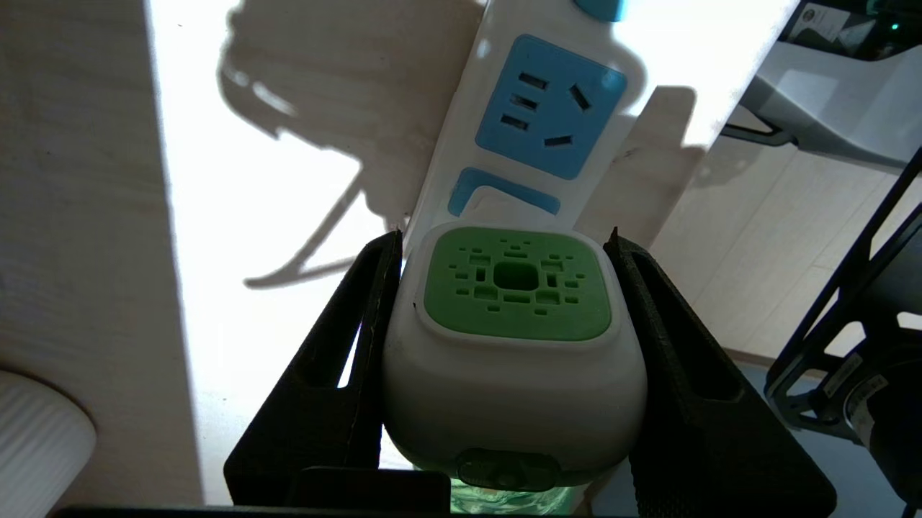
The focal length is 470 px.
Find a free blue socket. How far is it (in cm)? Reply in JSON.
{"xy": [550, 108], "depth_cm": 16.0}
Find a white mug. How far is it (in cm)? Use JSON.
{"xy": [37, 432], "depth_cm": 25.8}
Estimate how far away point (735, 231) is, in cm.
116.6
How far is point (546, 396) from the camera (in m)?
0.075
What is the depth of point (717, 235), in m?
1.177
